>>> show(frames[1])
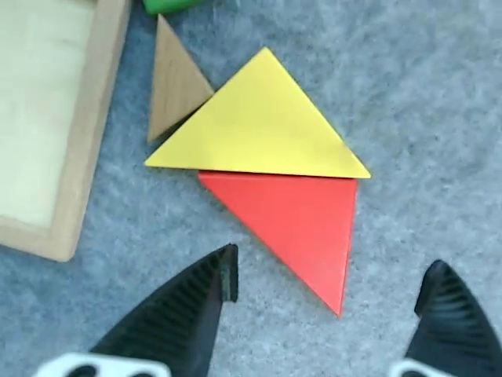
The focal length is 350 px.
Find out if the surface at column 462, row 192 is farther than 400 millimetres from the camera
No
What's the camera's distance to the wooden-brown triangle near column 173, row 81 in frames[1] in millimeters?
138 millimetres
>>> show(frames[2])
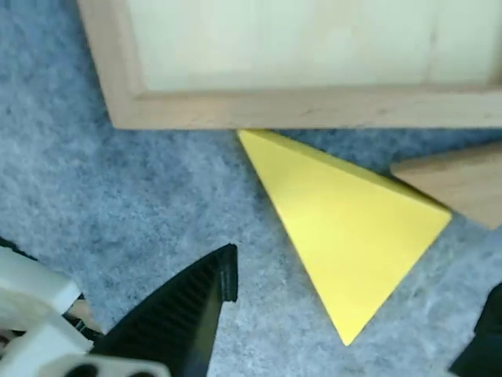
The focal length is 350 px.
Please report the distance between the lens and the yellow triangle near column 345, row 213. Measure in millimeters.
109 millimetres
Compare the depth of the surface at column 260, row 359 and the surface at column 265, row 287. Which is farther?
The surface at column 260, row 359
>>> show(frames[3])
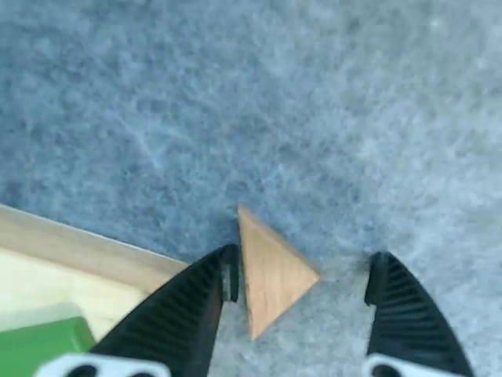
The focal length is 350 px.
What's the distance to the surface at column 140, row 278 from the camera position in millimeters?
114 millimetres
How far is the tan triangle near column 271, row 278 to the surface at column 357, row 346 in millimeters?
47 millimetres
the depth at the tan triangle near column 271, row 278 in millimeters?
113 millimetres
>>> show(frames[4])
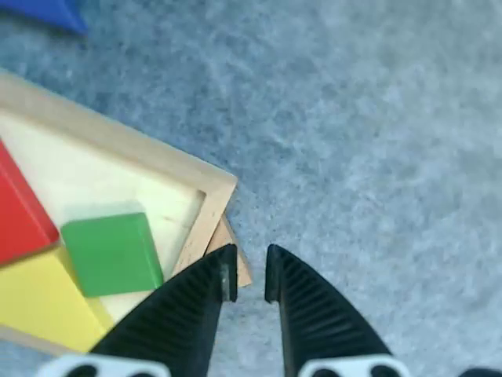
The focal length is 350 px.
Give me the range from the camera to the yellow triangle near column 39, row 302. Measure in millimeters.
161 millimetres
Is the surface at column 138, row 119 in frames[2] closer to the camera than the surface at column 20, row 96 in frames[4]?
Yes
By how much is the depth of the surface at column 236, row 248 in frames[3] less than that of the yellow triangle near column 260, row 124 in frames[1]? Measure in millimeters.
29 millimetres
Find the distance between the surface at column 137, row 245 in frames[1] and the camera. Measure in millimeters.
165 millimetres
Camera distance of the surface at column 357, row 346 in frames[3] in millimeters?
131 millimetres
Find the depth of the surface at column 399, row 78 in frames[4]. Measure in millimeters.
137 millimetres
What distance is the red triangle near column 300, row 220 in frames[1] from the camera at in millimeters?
157 millimetres
